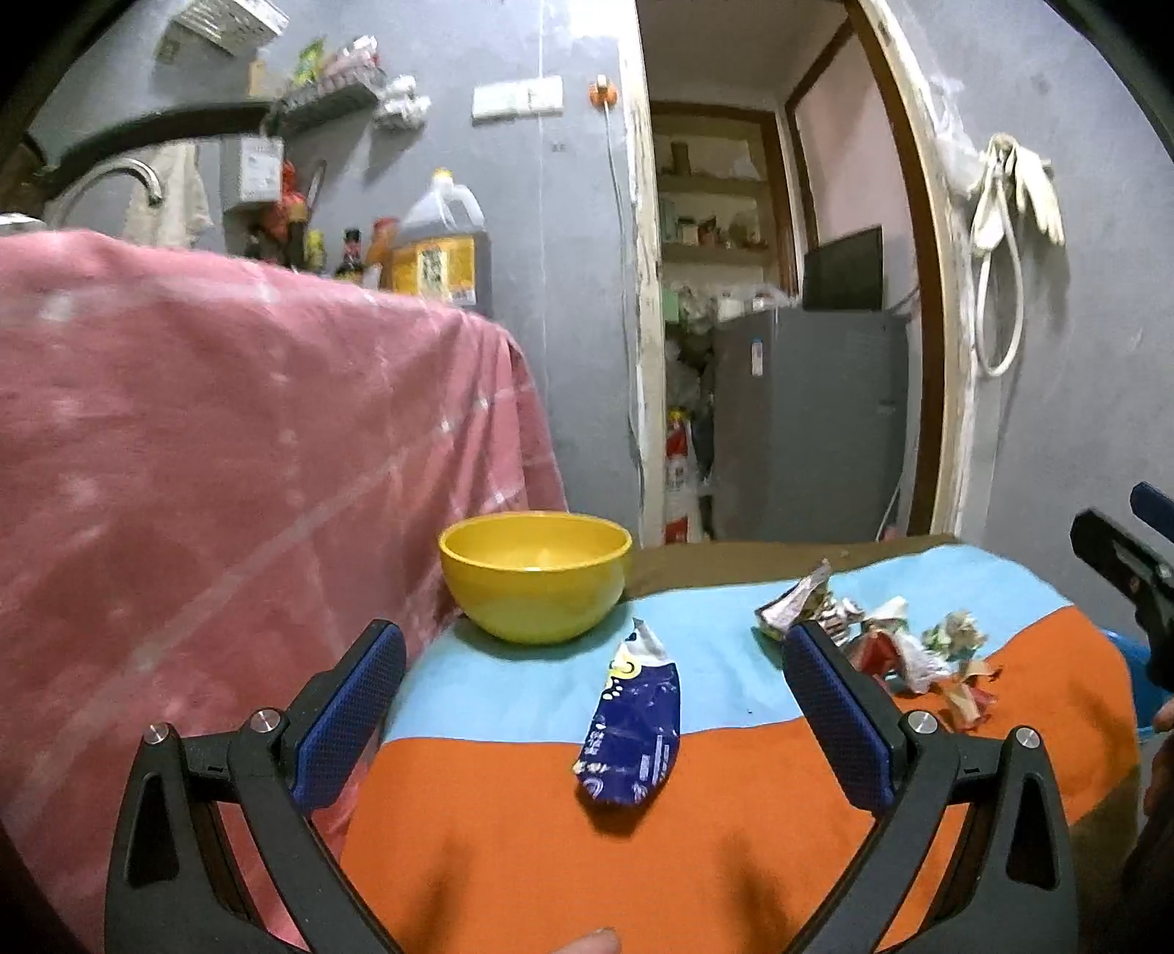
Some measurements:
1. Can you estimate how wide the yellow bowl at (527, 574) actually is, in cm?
Side to side, the width of the yellow bowl at (527, 574) is about 11.7 cm.
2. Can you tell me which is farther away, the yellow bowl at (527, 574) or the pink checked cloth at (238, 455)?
Of the yellow bowl at (527, 574) and the pink checked cloth at (238, 455), the more remote from the camera is the yellow bowl.
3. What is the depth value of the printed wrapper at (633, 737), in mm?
The printed wrapper at (633, 737) sits 181 mm from the camera.
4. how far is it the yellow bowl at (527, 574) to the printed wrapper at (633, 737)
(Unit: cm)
The actual distance between the yellow bowl at (527, 574) and the printed wrapper at (633, 737) is close to 11.3 cm.
